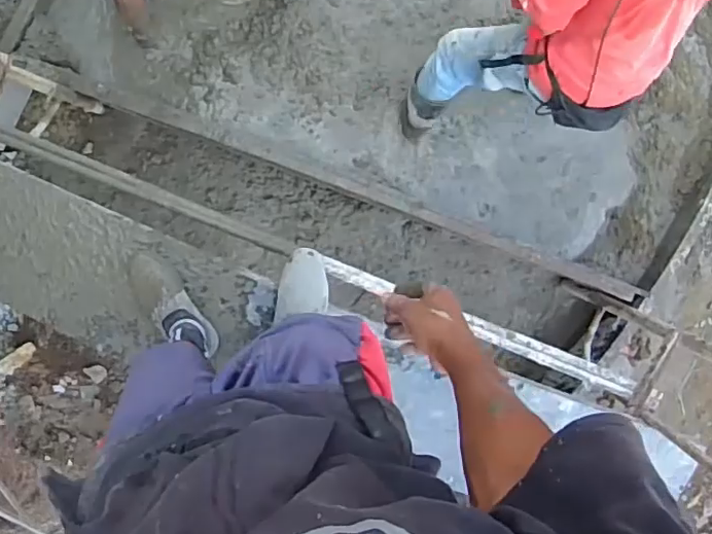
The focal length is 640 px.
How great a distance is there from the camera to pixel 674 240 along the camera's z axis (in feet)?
7.254

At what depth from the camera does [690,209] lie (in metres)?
2.244

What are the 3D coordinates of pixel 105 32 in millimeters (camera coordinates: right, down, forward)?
(-826, -790, 1903)

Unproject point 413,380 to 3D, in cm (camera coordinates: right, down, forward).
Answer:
(14.6, 27.0, 150.8)

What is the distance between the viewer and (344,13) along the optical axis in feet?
6.744

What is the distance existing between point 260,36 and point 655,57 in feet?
4.359

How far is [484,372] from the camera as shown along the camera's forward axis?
594 millimetres

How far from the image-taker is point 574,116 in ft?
4.638

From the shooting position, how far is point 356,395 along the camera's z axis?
2.037 ft

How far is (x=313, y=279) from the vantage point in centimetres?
134.0

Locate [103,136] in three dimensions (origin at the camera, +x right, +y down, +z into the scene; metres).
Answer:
(-0.934, -0.481, 2.183)

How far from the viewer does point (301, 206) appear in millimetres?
2274

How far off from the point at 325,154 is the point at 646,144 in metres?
1.261

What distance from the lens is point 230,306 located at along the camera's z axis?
4.439ft
